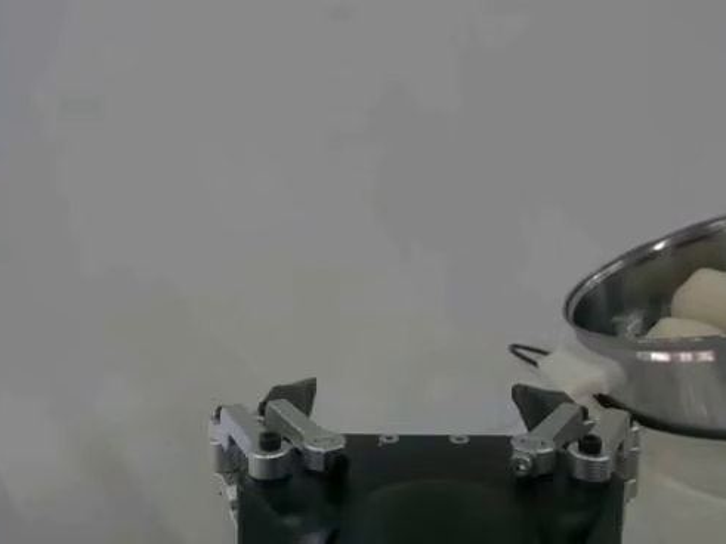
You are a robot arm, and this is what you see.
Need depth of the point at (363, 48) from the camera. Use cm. 62.2 cm
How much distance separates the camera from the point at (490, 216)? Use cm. 65.0 cm
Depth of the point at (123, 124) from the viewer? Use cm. 63.1 cm
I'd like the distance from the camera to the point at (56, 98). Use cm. 62.9 cm
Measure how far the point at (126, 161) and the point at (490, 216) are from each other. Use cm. 47.9 cm
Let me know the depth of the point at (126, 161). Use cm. 63.6 cm
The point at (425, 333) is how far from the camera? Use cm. 66.7 cm
